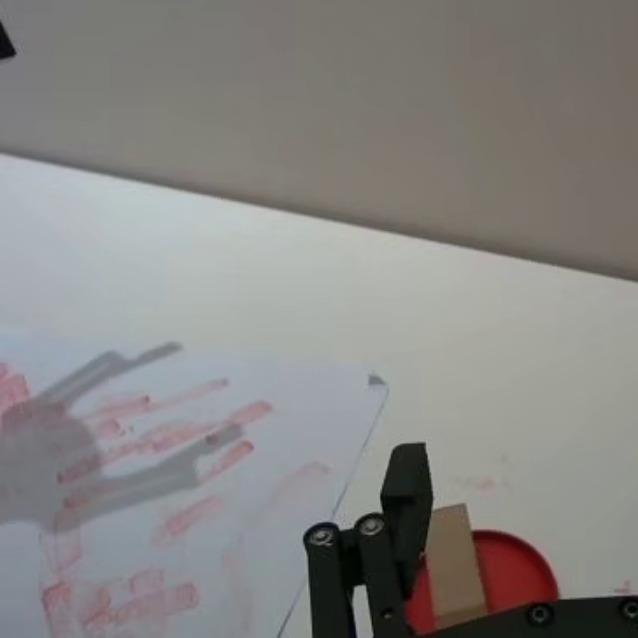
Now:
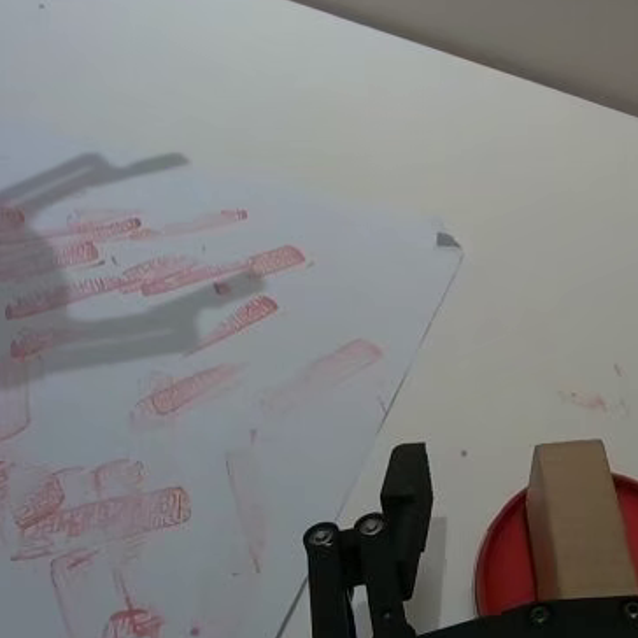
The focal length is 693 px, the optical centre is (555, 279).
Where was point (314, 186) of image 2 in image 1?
[276, 352]
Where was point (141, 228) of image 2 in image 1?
[150, 403]
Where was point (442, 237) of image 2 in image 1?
[372, 378]
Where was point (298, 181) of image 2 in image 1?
[264, 350]
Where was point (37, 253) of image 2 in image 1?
[76, 432]
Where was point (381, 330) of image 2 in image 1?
[329, 452]
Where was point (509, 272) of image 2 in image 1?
[423, 396]
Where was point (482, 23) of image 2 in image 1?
[399, 205]
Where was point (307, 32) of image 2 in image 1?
[266, 231]
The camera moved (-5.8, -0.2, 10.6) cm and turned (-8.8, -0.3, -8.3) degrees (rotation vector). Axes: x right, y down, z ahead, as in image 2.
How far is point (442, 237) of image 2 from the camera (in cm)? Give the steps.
Match in image 1: (372, 378)
Lens distortion: small
Without the rotation = (372, 378) rotated by (8.8, 0.3, 8.3) degrees = (373, 244)
Parallax in x = 373 - 442 = -69 px
Pixels from centre = 373 - 555 = -182 px
Depth = (focal length × move right - pixels from centre × move ahead) / parallax = (693 × (-5.8) - (-182) × 10.6) / (-69) = (-4019.4 - (-1929.2)) / (-69) = -2090.2 / (-69) = 30.3 cm
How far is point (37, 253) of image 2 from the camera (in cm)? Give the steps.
Match in image 1: (76, 432)
Lens distortion: too large to triangulate
Depth ≈ 26.3 cm
